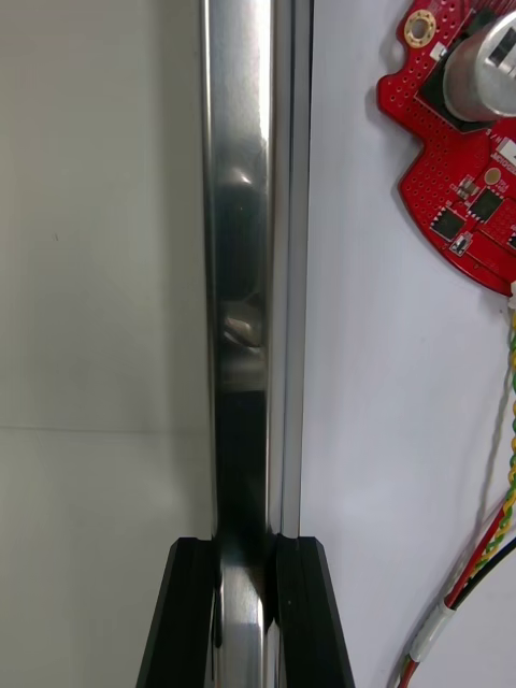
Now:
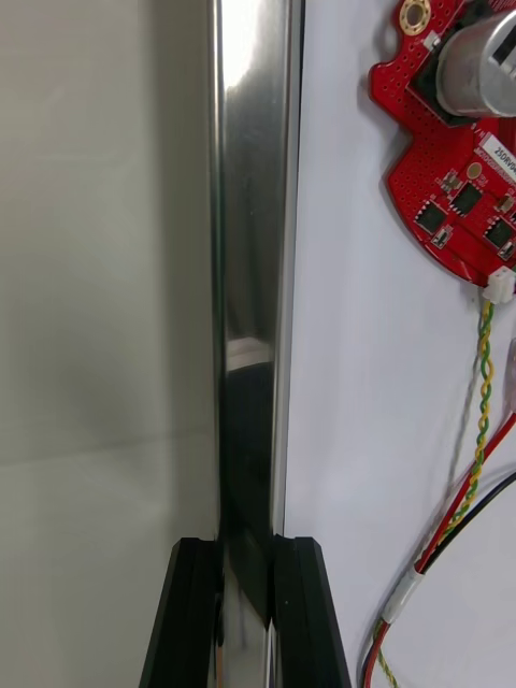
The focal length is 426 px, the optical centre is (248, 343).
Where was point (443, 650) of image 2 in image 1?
out of view
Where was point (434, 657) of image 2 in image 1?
out of view
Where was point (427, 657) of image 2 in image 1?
out of view
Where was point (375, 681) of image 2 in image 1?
out of view
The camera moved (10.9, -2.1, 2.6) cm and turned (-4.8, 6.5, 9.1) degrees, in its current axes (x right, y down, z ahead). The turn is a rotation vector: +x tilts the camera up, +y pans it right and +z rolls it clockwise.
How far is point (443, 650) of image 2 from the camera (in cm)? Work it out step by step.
Match in image 1: out of view, so can't triangulate
Depth ~ 16.9 cm
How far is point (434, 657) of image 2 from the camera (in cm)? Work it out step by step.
Match in image 1: out of view, so can't triangulate
Depth ~ 16.9 cm
